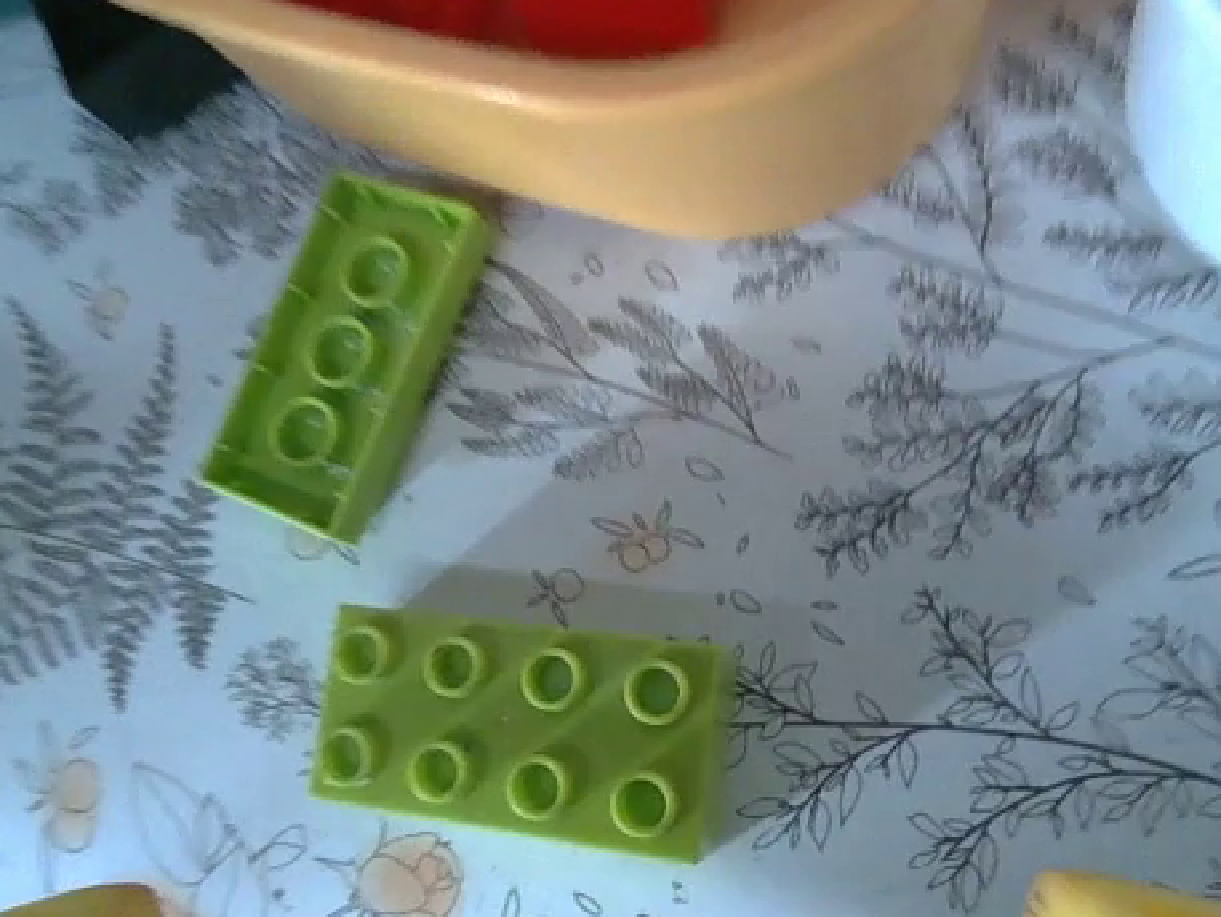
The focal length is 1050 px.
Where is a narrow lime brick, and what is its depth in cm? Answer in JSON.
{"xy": [342, 353], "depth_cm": 19.1}
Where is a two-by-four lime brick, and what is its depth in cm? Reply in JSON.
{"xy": [526, 729], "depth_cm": 15.7}
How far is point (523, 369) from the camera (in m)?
0.19
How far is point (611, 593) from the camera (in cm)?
17.8
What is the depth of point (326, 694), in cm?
16.8
